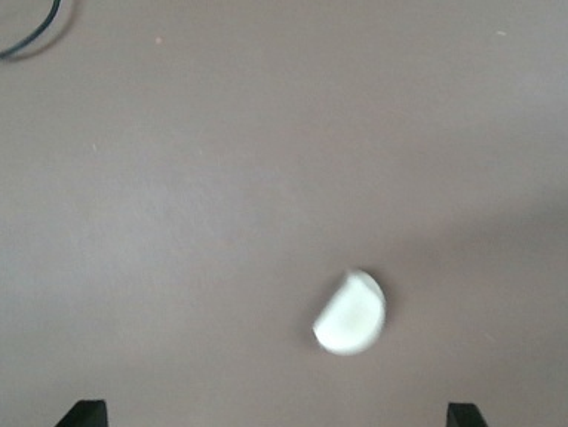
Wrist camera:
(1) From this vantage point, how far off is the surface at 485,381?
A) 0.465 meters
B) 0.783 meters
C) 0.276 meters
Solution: A) 0.465 meters
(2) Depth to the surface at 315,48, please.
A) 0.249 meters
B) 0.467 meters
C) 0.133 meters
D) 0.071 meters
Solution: B) 0.467 meters
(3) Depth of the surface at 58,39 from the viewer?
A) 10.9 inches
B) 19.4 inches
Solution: B) 19.4 inches
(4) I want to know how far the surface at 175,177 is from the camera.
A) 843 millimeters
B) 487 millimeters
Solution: B) 487 millimeters
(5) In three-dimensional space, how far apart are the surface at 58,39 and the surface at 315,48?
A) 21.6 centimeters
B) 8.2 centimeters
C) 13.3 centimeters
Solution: A) 21.6 centimeters
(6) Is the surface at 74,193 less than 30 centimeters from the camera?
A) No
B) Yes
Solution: A) No
